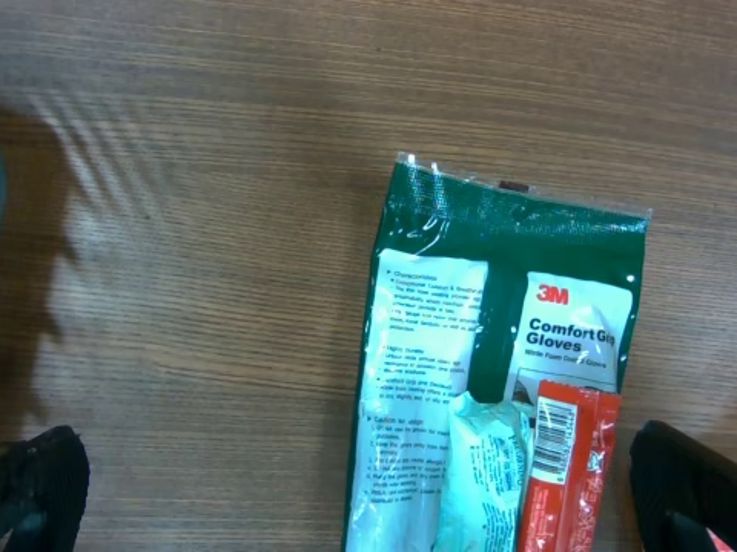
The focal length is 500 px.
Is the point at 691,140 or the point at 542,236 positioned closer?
the point at 542,236

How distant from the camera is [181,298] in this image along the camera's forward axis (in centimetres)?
23.6

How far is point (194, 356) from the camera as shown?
0.235 m

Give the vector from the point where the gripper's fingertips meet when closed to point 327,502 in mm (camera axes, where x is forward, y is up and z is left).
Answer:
(143, -75, 19)

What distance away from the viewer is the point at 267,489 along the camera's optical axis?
23.6cm

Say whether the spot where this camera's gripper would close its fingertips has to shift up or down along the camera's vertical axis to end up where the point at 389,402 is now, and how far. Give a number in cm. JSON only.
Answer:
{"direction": "down", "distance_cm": 2.4}

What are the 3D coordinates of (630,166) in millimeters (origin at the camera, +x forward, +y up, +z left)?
(264, 59, -140)

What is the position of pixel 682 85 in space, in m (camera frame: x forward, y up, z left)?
(0.270, 0.105, -0.173)

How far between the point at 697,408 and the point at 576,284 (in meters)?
0.104

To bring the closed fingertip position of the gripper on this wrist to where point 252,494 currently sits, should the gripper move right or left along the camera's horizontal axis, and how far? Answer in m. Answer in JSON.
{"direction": "left", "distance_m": 0.055}

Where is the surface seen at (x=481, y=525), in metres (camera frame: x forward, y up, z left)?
(0.203, -0.103, -0.046)

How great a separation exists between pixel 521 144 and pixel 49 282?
0.239 m

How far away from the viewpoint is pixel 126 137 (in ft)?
0.777

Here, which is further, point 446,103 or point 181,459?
point 446,103

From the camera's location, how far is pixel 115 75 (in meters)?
0.238

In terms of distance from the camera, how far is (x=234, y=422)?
0.773 ft

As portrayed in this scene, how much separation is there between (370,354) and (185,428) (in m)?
0.094

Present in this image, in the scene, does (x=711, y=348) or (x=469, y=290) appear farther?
(x=711, y=348)

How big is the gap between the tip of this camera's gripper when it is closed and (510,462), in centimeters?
12.9

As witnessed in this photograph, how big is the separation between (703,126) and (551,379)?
167mm

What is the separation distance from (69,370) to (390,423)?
5.89 inches

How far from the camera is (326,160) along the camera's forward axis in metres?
0.247

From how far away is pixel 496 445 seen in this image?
0.669 feet

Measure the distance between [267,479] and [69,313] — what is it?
120 millimetres

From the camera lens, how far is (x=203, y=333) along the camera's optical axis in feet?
0.775
